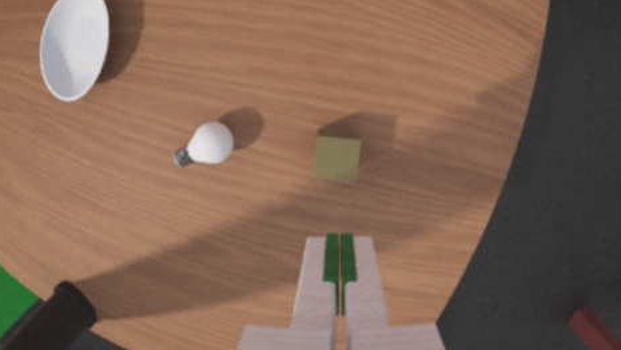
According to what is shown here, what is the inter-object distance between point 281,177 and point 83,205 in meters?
0.264

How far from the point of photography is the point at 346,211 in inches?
10.72

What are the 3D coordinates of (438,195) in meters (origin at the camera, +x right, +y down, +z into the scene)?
(0.123, 0.021, 0.263)

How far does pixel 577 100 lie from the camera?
0.890 m

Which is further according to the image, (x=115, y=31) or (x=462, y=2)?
(x=115, y=31)

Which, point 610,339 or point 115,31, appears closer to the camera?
point 115,31

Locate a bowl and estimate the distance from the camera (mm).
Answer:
(75, 43), 226 mm

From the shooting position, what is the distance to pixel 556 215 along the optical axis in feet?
3.514

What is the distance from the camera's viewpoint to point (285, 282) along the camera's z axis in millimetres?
303

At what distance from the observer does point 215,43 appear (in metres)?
0.229

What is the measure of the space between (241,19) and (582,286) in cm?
228.0

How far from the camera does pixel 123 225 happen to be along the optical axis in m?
0.294

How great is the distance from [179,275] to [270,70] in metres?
0.252

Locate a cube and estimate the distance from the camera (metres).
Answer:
(337, 155), 0.221 metres

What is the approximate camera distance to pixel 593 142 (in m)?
0.941

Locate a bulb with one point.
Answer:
[206,146]

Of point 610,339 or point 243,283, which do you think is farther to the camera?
point 610,339

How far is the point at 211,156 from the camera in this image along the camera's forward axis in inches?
8.97

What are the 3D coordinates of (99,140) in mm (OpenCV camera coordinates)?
(-233, -32, 264)

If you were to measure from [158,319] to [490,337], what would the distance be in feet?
5.900
